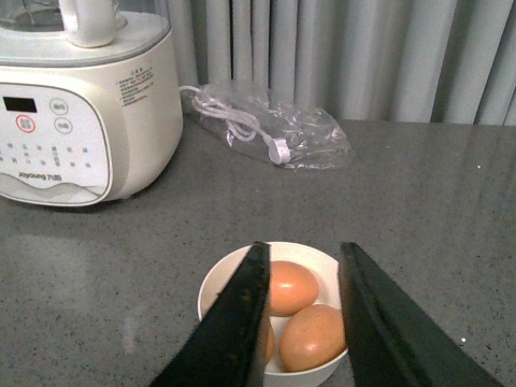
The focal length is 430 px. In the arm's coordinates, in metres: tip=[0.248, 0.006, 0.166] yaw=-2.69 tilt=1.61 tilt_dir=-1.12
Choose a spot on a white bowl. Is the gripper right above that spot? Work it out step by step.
White bowl: pixel (283, 383)
Where the gripper would land: below the picture
Error right in the picture ~ 0.002 m
Error up in the picture ~ 0.094 m
Picture right, in the arm's axes = (cos(yaw), sin(yaw)) = (cos(-2.69), sin(-2.69)) = (-0.900, -0.436)
Picture up, in the arm's axes = (-sin(yaw), cos(yaw)) = (0.436, -0.900)
Move = error right * picture right + error up * picture up = 0.002 * (-0.900, -0.436) + 0.094 * (0.436, -0.900) = (0.039, -0.085) m
Target = tip + move = (0.248, 0.006) + (0.039, -0.085) = (0.287, -0.079) m
Length of the move = sqrt(0.039**2 + (-0.085)**2) = 0.094 m
Lined up (within 0.02 m)? 0.094 >= 0.02, so no
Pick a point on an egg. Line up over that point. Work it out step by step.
Egg: pixel (314, 340)
Where the gripper would land: below the picture
Error right in the picture ~ 0.024 m
Error up in the picture ~ 0.114 m
Picture right, in the arm's axes = (cos(yaw), sin(yaw)) = (cos(-2.69), sin(-2.69)) = (-0.900, -0.436)
Picture up, in the arm's axes = (-sin(yaw), cos(yaw)) = (0.436, -0.900)
Move = error right * picture right + error up * picture up = 0.024 * (-0.900, -0.436) + 0.114 * (0.436, -0.900) = (0.028, -0.113) m
Target = tip + move = (0.248, 0.006) + (0.028, -0.113) = (0.276, -0.107) m
Length of the move = sqrt(0.028**2 + (-0.113)**2) = 0.116 m
Already lined up (within 0.02 m)? 0.116 >= 0.02, so no
